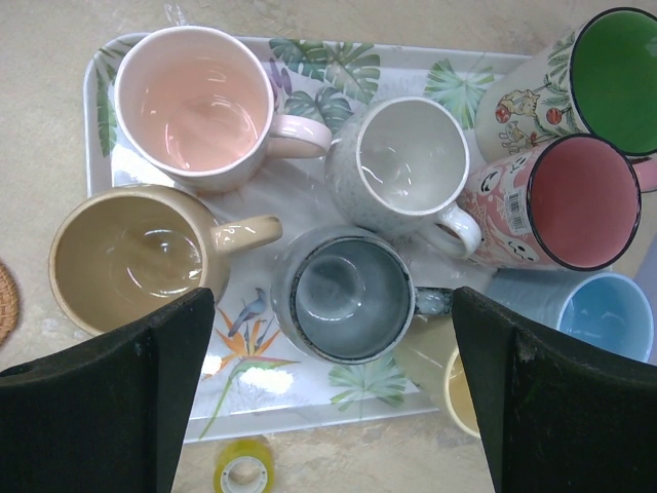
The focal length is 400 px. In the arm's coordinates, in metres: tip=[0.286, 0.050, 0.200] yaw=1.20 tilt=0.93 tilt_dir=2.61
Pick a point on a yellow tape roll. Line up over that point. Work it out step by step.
Yellow tape roll: pixel (247, 452)
Spot straight below the gripper: (301, 281)
Error right in the image ≈ -0.032 m
Error up in the image ≈ -0.138 m
Image right, in the arm's axes = (cos(yaw), sin(yaw)) = (cos(1.20), sin(1.20)) = (0.362, 0.932)
Image up, in the arm's axes = (-sin(yaw), cos(yaw)) = (-0.932, 0.362)
Move = error right × image right + error up × image up = -0.032 × (0.362, 0.932) + (-0.138) × (-0.932, 0.362) = (0.117, -0.080) m
New position = tip + move = (0.286, 0.050) + (0.117, -0.080) = (0.403, -0.030) m
Distance to move = √(0.117² + (-0.080)²) = 0.142 m
Lined up to begin with (within 0.02 m)? 0.142 ≥ 0.02, so no
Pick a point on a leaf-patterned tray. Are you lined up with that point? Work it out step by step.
Leaf-patterned tray: pixel (261, 385)
Spot straight below the gripper: (301, 281)
Error right in the image ≈ -0.022 m
Error up in the image ≈ -0.088 m
Image right, in the arm's axes = (cos(yaw), sin(yaw)) = (cos(1.20), sin(1.20)) = (0.362, 0.932)
Image up, in the arm's axes = (-sin(yaw), cos(yaw)) = (-0.932, 0.362)
Move = error right × image right + error up × image up = -0.022 × (0.362, 0.932) + (-0.088) × (-0.932, 0.362) = (0.074, -0.052) m
New position = tip + move = (0.286, 0.050) + (0.074, -0.052) = (0.360, -0.002) m
Distance to move = √(0.074² + (-0.052)²) = 0.090 m
Lined up (within 0.02 m)? 0.090 ≥ 0.02, so no
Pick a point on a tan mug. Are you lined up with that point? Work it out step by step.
Tan mug: pixel (138, 245)
Spot straight below the gripper: (301, 281)
Error right in the image ≈ -0.108 m
Error up in the image ≈ 0.024 m
Image right, in the arm's axes = (cos(yaw), sin(yaw)) = (cos(1.20), sin(1.20)) = (0.362, 0.932)
Image up, in the arm's axes = (-sin(yaw), cos(yaw)) = (-0.932, 0.362)
Move = error right × image right + error up × image up = -0.108 × (0.362, 0.932) + 0.024 × (-0.932, 0.362) = (-0.061, -0.092) m
New position = tip + move = (0.286, 0.050) + (-0.061, -0.092) = (0.225, -0.042) m
Distance to move = √((-0.061)² + (-0.092)²) = 0.110 m
Lined up (within 0.02 m)? 0.110 ≥ 0.02, so no
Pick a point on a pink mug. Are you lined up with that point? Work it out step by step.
Pink mug: pixel (552, 205)
Spot straight below the gripper: (301, 281)
Error right in the image ≈ 0.203 m
Error up in the image ≈ 0.054 m
Image right, in the arm's axes = (cos(yaw), sin(yaw)) = (cos(1.20), sin(1.20)) = (0.362, 0.932)
Image up, in the arm's axes = (-sin(yaw), cos(yaw)) = (-0.932, 0.362)
Move = error right × image right + error up × image up = 0.203 × (0.362, 0.932) + 0.054 × (-0.932, 0.362) = (0.023, 0.209) m
New position = tip + move = (0.286, 0.050) + (0.023, 0.209) = (0.309, 0.259) m
Distance to move = √(0.023² + 0.209²) = 0.210 m
Lined up (within 0.02 m)? 0.210 ≥ 0.02, so no
